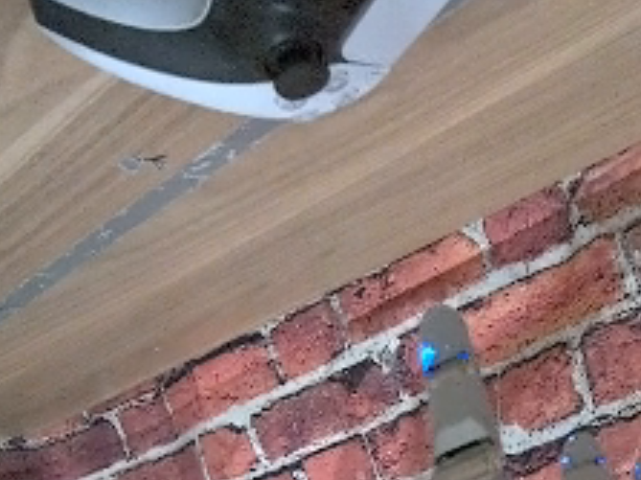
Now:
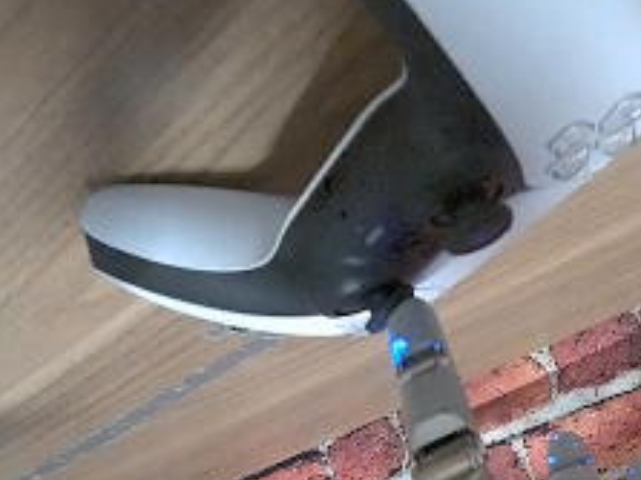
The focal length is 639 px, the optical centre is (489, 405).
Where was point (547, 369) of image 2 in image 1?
[481, 246]
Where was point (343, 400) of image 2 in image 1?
[278, 268]
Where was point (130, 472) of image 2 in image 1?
[67, 341]
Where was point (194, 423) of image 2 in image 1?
[125, 283]
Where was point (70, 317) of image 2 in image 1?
out of view
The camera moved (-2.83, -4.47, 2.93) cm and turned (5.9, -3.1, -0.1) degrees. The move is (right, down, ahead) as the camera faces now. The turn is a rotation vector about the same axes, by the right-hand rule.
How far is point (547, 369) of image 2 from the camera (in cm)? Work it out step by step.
Match in image 1: (481, 246)
Lens distortion: small, but non-square pixels can throw off triangulation
Estimated depth ~ 59.0 cm
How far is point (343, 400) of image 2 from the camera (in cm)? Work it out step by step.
Match in image 1: (278, 268)
Lens distortion: small, but non-square pixels can throw off triangulation
Estimated depth ~ 52.3 cm
